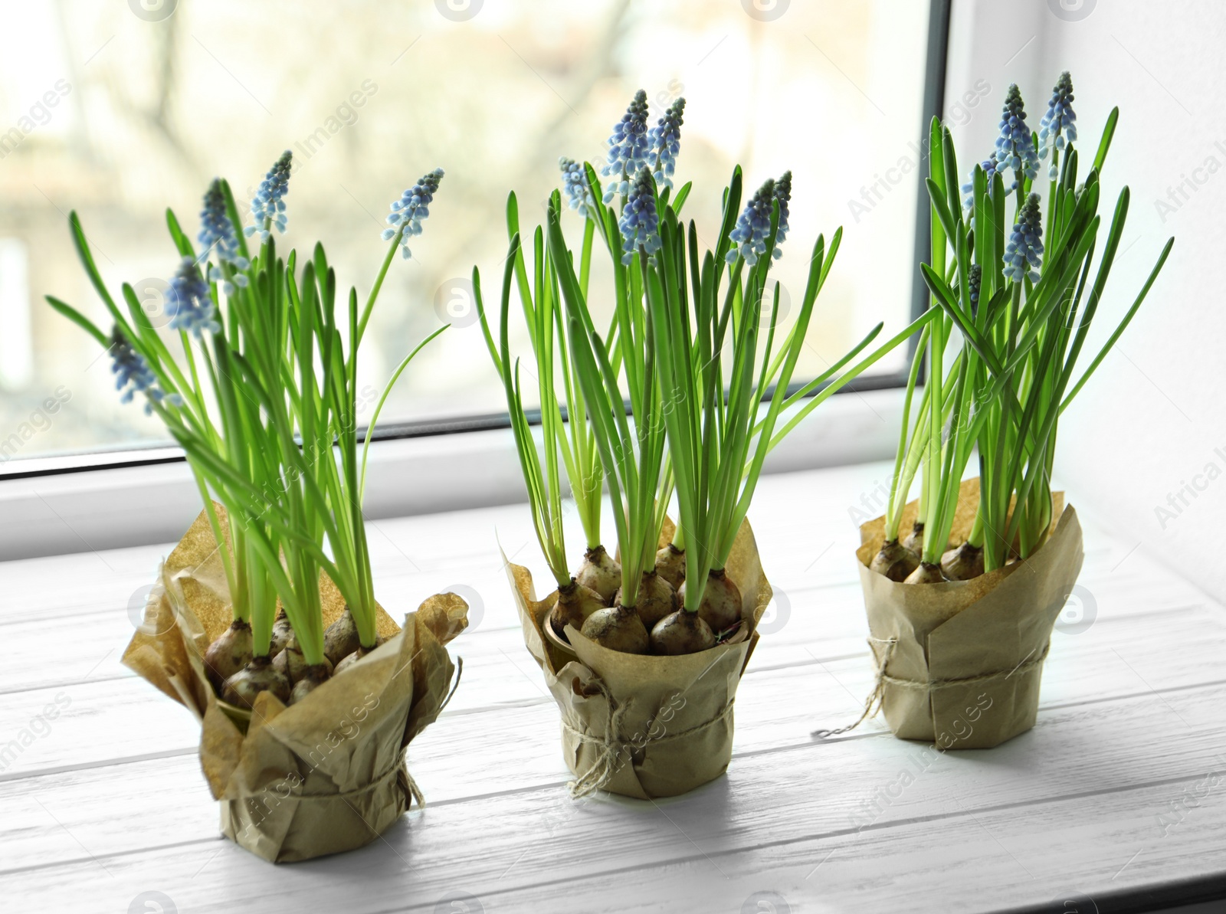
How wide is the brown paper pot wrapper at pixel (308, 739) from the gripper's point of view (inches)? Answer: My estimate is 4.5 in.
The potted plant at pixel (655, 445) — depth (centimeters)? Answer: The camera is 63.0 cm from the potted plant at pixel (655, 445).
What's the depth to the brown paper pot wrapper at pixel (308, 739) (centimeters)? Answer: 60.3 cm, roughly.
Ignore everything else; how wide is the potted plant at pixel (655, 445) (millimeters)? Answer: That'd be about 147 mm.
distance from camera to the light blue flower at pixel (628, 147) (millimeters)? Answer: I'd estimate 606 mm.
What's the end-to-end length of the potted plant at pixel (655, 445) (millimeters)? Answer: About 255 mm, I think.
